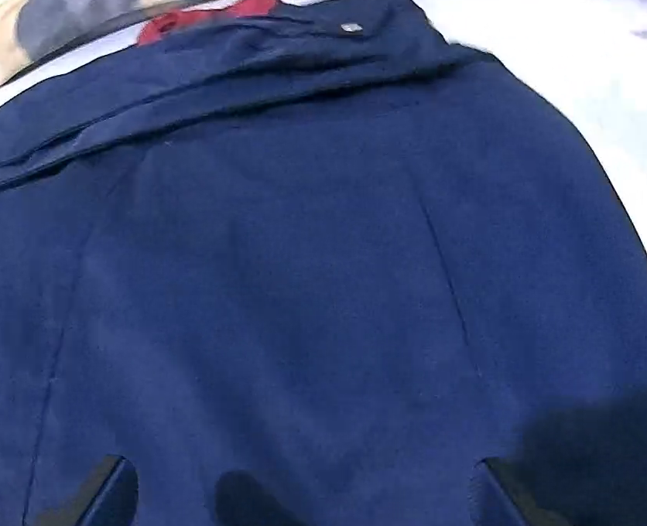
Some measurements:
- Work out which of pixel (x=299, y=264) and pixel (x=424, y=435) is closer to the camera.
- pixel (x=424, y=435)
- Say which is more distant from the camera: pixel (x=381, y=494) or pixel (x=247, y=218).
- pixel (x=247, y=218)
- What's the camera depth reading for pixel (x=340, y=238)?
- 7.7 inches
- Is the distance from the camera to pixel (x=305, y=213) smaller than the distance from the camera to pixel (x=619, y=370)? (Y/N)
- N
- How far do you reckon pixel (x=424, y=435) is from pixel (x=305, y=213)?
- 4.4 inches
